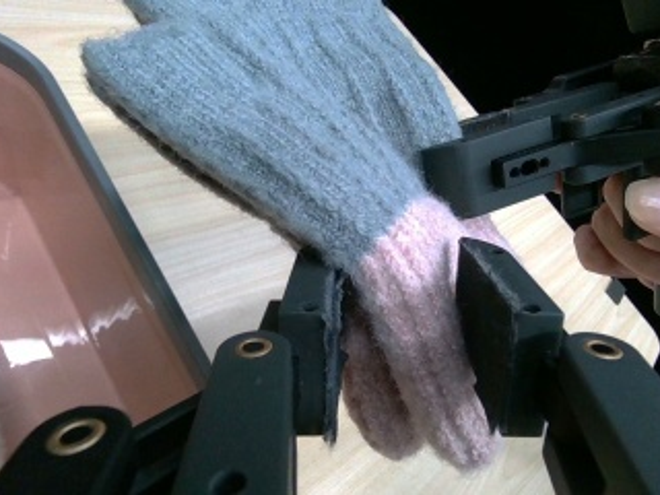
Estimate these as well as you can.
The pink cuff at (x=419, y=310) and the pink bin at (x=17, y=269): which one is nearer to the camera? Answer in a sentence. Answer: In the depth comparison of the pink cuff at (x=419, y=310) and the pink bin at (x=17, y=269), the closer one is the pink cuff.
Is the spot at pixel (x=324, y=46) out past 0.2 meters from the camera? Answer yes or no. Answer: No
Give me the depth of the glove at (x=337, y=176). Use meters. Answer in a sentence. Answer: The glove at (x=337, y=176) appears at a camera distance of 0.094 meters.
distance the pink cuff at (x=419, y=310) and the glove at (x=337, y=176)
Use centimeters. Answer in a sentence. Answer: distance from the pink cuff at (x=419, y=310) to the glove at (x=337, y=176) is roughly 3.3 centimeters
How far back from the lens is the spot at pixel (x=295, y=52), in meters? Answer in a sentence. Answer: The z-distance from the camera to the spot at pixel (x=295, y=52) is 0.107 meters.
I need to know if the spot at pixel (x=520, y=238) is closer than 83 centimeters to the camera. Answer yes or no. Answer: Yes
